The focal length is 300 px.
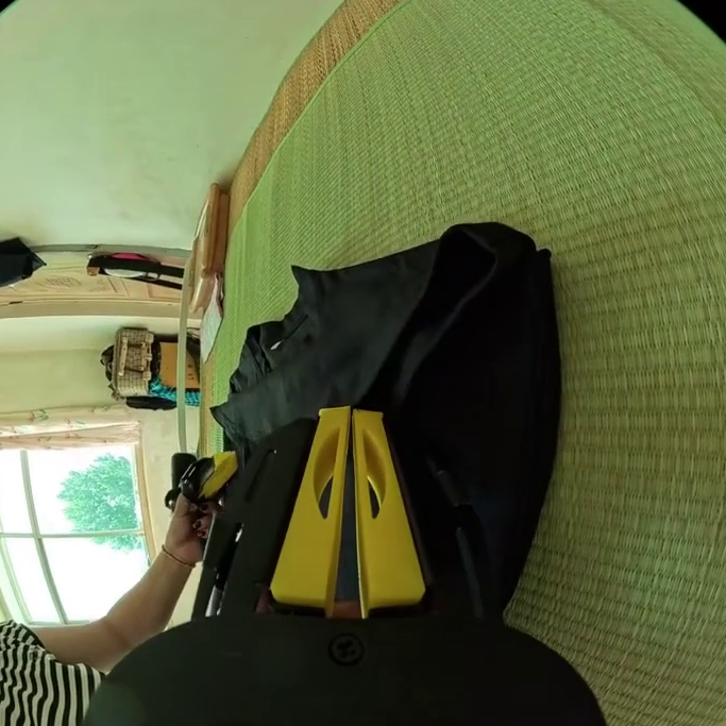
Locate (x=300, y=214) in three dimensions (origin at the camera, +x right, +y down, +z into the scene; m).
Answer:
(-0.095, -0.238, 0.446)

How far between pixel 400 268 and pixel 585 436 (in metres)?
0.18

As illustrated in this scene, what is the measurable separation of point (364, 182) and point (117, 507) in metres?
4.47

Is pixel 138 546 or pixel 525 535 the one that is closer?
pixel 525 535

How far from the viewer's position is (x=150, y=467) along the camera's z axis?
2.98m

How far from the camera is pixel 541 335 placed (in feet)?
0.45

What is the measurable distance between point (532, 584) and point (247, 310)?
697 millimetres

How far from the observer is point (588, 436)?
12.1 centimetres

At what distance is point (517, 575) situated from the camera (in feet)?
0.42

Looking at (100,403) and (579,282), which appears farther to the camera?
(100,403)

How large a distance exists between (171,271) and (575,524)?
74.01 inches

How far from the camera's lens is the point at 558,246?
5.61 inches

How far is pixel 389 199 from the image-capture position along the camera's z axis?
26.9cm

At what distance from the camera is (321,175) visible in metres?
0.40

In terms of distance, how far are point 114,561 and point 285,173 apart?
4845mm

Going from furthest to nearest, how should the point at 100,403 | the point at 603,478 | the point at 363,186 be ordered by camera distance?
the point at 100,403
the point at 363,186
the point at 603,478

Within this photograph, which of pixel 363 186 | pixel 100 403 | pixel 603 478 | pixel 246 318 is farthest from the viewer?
pixel 100 403

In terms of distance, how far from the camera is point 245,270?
28.03 inches

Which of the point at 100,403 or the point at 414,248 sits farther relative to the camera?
the point at 100,403

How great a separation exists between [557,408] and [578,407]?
0.037 ft

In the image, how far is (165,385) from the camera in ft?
8.62

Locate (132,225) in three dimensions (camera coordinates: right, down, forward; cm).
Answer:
(-108.4, -71.9, 112.6)

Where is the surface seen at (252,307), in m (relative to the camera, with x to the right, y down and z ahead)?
(-0.237, -0.125, 0.623)
